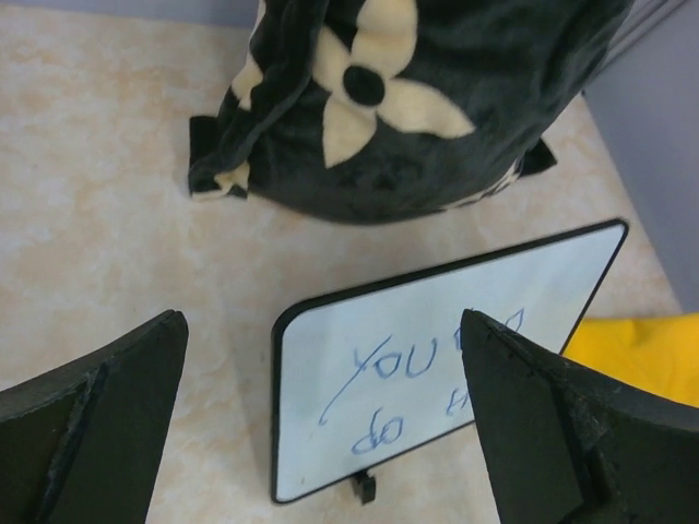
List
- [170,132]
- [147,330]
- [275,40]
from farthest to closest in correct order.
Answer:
[170,132], [275,40], [147,330]

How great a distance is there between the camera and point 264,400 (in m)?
0.412

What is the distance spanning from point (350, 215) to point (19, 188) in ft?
0.993

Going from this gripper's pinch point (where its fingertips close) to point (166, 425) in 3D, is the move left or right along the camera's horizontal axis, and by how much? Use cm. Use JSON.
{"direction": "left", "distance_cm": 4.2}

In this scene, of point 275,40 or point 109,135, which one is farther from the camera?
point 109,135

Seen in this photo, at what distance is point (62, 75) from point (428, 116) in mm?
358

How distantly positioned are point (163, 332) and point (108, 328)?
0.985 ft

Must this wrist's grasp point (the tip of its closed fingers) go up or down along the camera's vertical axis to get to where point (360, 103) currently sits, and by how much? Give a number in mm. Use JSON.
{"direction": "up", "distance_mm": 139}

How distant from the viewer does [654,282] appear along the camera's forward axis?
0.678 metres

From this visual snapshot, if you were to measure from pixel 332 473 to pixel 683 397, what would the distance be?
429 mm

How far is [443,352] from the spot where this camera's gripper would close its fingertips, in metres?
0.220

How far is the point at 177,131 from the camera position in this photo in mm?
472

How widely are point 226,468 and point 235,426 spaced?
3.4 centimetres

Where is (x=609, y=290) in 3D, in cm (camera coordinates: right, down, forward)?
(34.0, 3.8, 63.5)

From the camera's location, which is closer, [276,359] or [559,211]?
[276,359]

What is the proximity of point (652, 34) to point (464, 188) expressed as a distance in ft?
1.719

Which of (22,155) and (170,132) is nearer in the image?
(22,155)

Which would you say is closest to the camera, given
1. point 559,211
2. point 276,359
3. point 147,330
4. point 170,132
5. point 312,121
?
point 147,330

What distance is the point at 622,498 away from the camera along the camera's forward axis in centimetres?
7.1

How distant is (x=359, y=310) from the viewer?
27.3 centimetres

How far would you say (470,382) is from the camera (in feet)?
0.463

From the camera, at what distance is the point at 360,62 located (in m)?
0.336

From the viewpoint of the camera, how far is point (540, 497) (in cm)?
9.6

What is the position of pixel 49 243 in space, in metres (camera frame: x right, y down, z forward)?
(-0.256, -0.015, 0.385)

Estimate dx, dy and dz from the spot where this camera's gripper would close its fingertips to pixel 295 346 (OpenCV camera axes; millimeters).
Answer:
(-22, 28, 115)

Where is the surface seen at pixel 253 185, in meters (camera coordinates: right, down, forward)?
(-0.093, -0.074, 0.452)

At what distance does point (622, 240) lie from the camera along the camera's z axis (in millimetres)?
384
